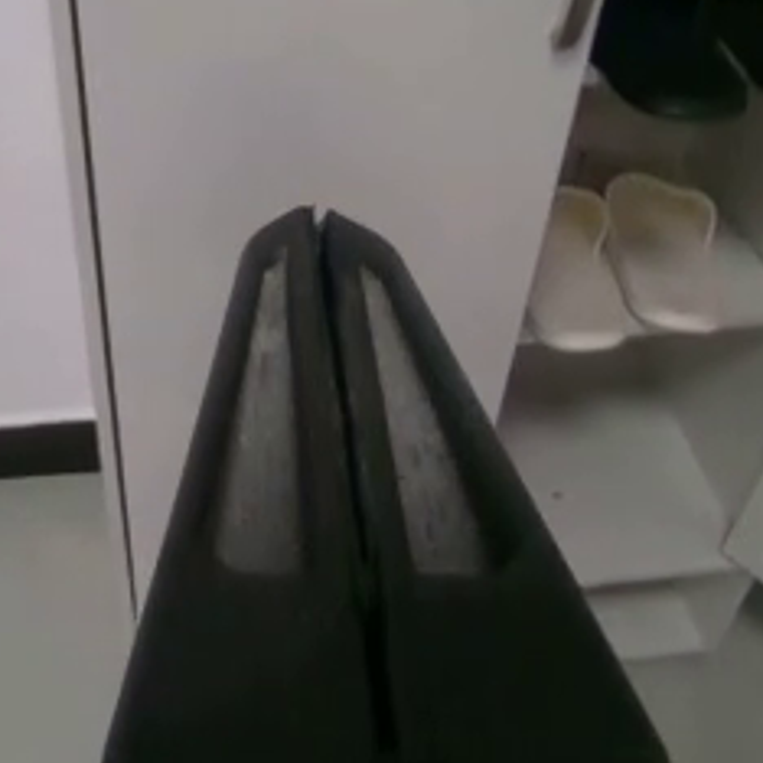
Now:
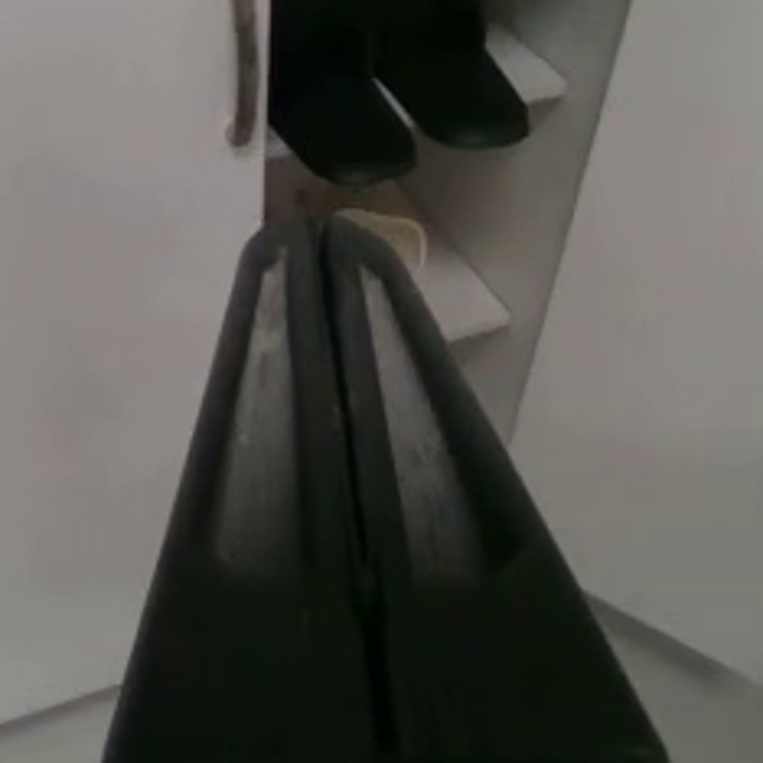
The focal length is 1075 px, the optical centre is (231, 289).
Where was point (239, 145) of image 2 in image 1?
[562, 49]
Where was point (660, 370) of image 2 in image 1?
out of view
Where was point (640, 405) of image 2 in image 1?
out of view
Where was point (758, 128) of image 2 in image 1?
out of view
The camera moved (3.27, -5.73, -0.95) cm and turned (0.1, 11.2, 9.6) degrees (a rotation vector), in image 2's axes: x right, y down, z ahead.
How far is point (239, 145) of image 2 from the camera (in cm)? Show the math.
Match in image 1: (562, 49)
Lens distortion: small
With the camera's turn undone = (562, 49) rotated by (-0.1, -11.2, -9.6) degrees = (301, 27)
Parallax in y = 27 − 145 = -118 px
Pixels from centre = 27 − 289 = -262 px
Depth = (focal length × move down − pixels from centre × move ahead) ÷ parallax = (1075 × (-5.73) − (-262) × (-0.95)) ÷ (-118) = (-6159.75 − 248.9) ÷ (-118) = -6408.65 ÷ (-118) = 54.3 cm
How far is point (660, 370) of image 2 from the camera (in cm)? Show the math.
Match in image 1: out of view, so can't triangulate
Depth ≈ 73.0 cm
